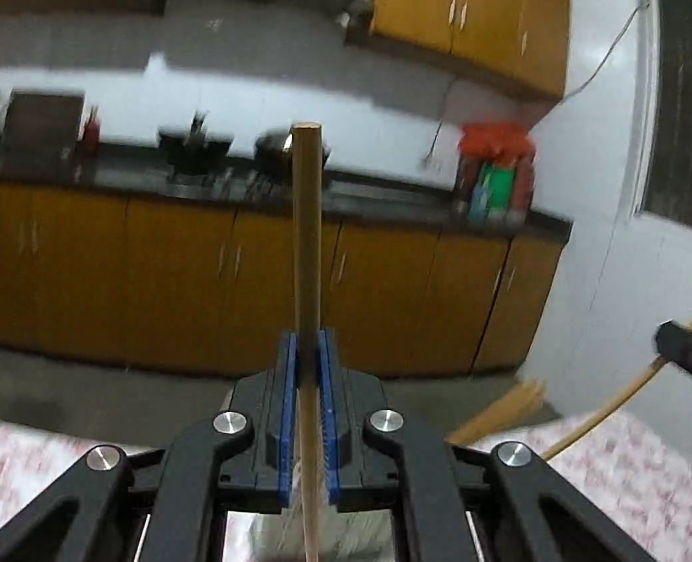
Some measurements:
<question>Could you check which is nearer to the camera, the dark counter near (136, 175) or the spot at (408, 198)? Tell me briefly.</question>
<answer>The dark counter near (136, 175) is closest.</answer>
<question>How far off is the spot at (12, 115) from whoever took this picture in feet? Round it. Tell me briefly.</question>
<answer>Roughly 4 ft from the viewpoint.</answer>
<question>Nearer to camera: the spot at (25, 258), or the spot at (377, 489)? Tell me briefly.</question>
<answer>The spot at (377, 489).</answer>
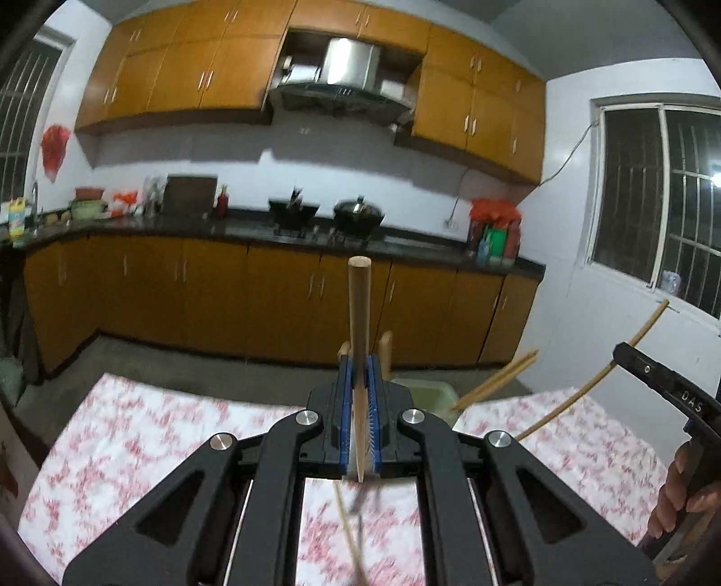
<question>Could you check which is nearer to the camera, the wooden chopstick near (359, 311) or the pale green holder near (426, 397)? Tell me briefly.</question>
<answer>The wooden chopstick is closest.</answer>
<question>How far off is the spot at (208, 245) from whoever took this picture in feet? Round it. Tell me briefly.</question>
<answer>Roughly 4 ft from the viewpoint.</answer>
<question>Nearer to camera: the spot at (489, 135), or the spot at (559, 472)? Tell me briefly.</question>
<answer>The spot at (559, 472).</answer>
